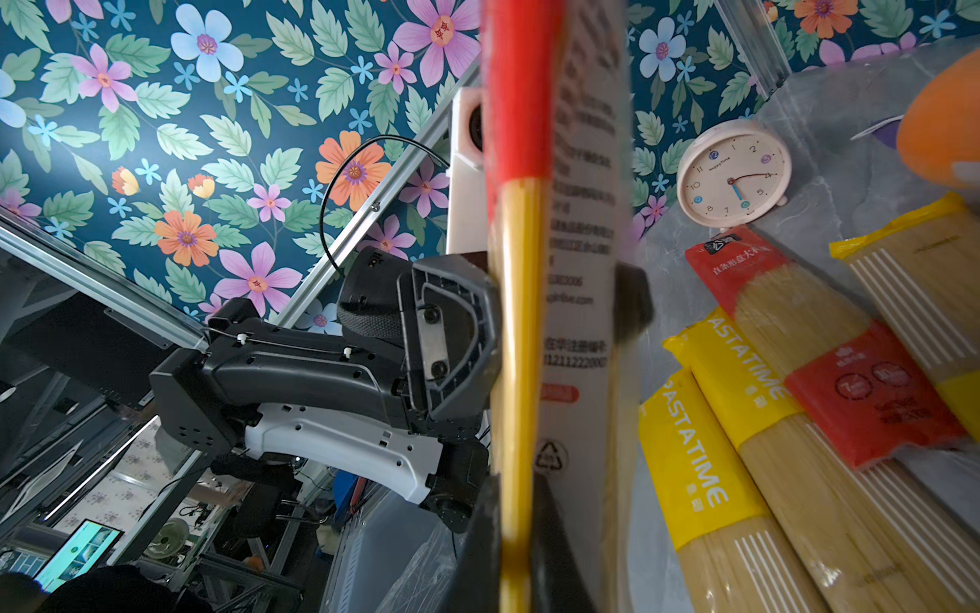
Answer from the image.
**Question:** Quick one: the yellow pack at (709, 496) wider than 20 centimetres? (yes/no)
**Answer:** No.

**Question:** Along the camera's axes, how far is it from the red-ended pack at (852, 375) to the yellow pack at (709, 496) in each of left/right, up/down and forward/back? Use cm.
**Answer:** Left: 9.4 centimetres, down: 10.3 centimetres, forward: 2.9 centimetres.

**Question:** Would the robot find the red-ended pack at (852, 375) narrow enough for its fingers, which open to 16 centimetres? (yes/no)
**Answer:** Yes.

